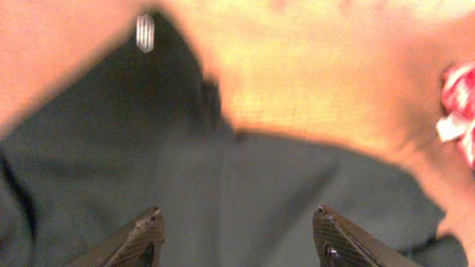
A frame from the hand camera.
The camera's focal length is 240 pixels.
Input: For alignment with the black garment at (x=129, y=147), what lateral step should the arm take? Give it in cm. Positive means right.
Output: -10.4
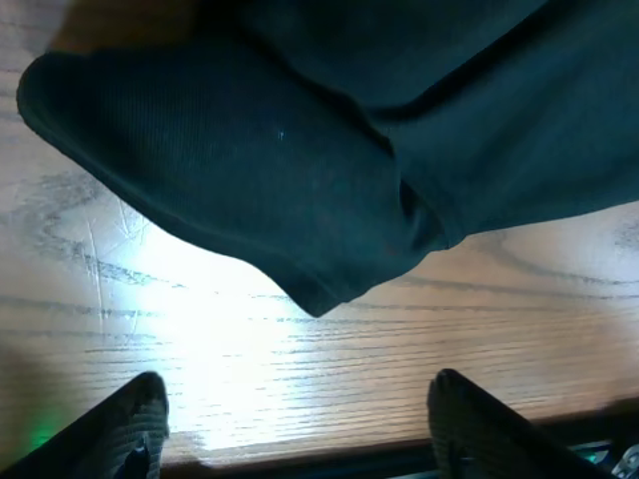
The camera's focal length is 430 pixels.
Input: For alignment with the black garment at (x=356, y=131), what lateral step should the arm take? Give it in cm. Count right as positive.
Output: +2.2
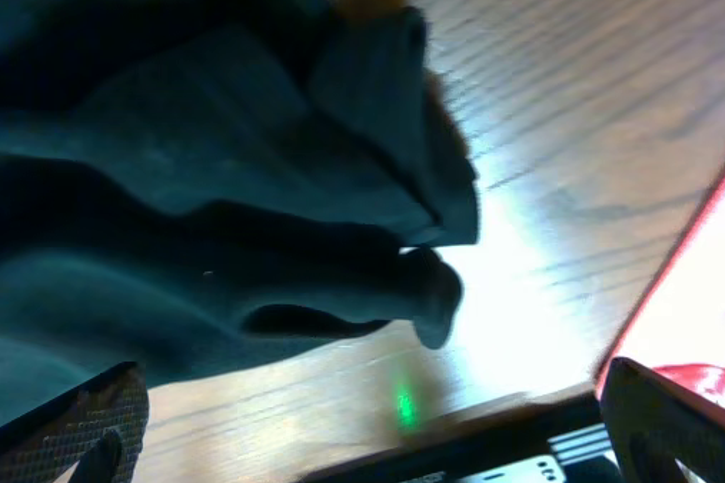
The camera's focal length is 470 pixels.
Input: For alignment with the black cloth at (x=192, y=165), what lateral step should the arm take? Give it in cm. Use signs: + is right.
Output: -5.1
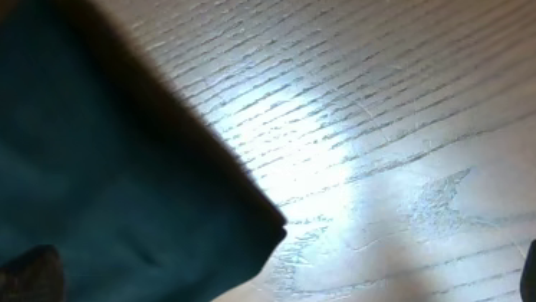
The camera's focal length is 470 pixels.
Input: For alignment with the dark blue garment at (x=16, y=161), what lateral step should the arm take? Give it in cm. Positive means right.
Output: -12.6
